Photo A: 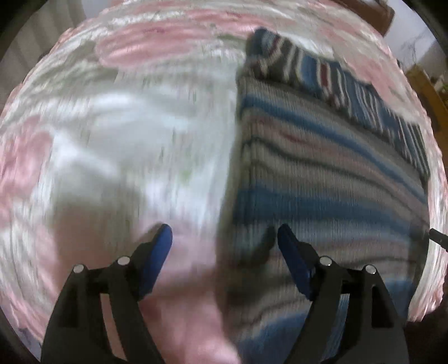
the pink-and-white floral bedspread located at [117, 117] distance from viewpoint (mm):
135
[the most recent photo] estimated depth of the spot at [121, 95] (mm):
145
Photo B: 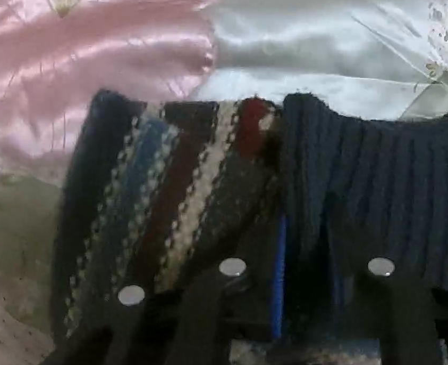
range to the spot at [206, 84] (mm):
144
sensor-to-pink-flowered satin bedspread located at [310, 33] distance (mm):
148
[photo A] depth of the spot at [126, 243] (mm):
107
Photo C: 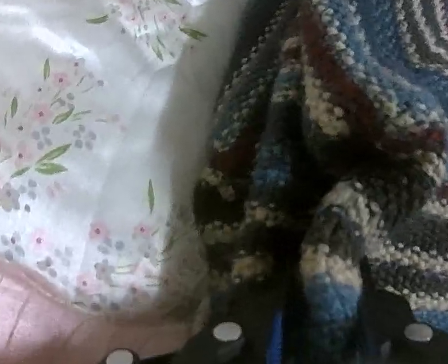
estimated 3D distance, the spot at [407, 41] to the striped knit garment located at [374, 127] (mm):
63
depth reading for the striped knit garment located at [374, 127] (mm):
97
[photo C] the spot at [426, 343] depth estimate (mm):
62
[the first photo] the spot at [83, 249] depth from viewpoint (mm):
96
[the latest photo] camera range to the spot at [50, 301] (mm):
100
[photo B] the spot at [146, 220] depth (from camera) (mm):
111
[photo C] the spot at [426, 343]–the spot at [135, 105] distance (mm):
126
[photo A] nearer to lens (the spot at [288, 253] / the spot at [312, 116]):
spot at [288, 253]
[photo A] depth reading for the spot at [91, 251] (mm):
98
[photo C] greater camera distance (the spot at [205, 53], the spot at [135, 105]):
spot at [205, 53]
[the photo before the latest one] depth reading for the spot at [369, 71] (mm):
144
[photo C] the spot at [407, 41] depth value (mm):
128
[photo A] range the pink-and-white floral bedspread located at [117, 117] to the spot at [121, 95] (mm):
35
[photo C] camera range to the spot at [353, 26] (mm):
118
